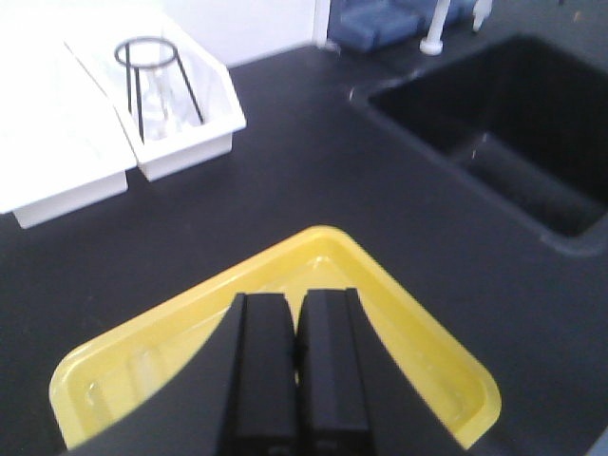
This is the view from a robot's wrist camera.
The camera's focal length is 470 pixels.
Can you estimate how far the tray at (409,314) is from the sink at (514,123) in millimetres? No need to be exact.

772 mm

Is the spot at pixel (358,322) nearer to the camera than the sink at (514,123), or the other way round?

the spot at pixel (358,322)

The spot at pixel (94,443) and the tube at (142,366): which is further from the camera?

the tube at (142,366)

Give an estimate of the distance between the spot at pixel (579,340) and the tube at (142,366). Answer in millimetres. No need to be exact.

439 mm

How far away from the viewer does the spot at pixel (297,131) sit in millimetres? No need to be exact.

721 mm

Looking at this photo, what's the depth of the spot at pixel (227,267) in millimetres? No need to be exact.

528 mm

